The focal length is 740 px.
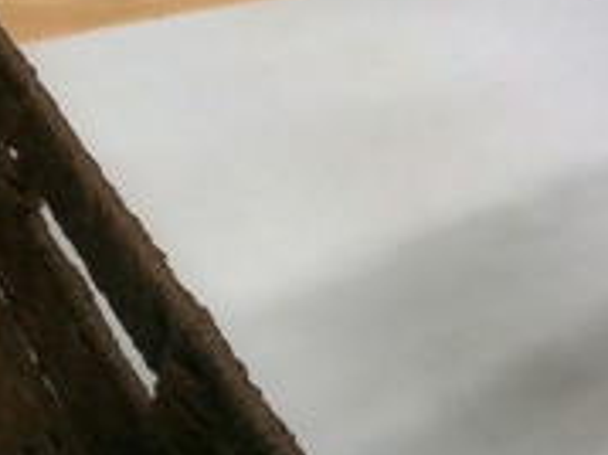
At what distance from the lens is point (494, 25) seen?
543 mm

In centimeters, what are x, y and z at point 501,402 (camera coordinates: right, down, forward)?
(8.0, 7.2, 31.0)

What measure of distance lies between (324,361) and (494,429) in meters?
0.072

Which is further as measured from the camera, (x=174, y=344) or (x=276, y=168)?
(x=276, y=168)

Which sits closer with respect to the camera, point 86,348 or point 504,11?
point 86,348

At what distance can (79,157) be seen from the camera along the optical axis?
180 millimetres

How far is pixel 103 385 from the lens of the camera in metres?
0.211

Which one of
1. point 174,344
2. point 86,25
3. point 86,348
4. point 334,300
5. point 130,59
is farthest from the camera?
point 86,25

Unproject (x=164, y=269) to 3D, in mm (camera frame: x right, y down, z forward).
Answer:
(-31, 9, 162)

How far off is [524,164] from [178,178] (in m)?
0.202

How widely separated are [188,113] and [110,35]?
0.082 m

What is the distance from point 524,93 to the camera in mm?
485

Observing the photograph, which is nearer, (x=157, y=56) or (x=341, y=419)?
(x=341, y=419)

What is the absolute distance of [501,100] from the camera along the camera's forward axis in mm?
474

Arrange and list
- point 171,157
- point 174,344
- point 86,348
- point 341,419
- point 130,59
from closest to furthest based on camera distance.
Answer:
point 174,344, point 86,348, point 341,419, point 171,157, point 130,59

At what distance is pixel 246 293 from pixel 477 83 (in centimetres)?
24.4

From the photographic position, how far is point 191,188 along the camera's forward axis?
35.3 cm

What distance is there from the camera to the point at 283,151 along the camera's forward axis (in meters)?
0.389

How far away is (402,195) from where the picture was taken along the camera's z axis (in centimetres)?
38.7

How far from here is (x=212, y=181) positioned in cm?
36.0

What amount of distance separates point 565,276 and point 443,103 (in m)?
0.136

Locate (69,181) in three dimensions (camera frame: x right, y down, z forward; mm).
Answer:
(-59, -12, 182)

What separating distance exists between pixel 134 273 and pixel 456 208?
0.833ft
